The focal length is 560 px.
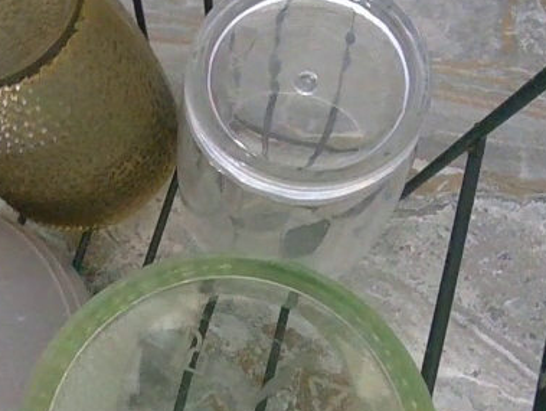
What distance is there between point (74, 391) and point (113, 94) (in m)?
0.092

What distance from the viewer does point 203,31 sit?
0.440ft

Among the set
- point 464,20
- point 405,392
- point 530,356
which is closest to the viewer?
point 405,392

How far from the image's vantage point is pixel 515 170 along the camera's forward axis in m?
0.229

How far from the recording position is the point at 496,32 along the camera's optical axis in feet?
0.809

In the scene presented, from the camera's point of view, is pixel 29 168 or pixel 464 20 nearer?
pixel 29 168

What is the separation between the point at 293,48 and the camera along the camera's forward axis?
5.26 inches

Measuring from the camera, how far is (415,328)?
0.694 ft

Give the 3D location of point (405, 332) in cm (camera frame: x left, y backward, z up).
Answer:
(-4.9, -21.1, -4.7)

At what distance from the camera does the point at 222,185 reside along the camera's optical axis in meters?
0.132

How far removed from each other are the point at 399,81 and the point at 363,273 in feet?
0.328

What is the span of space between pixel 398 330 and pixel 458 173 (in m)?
0.067

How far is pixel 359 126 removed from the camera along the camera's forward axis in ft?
0.423

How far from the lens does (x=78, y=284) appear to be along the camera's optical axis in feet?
0.585

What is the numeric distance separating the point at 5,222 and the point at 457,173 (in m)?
0.168

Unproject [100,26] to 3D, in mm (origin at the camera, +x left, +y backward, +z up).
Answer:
(43, -139, 44)

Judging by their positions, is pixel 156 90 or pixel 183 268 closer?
pixel 183 268
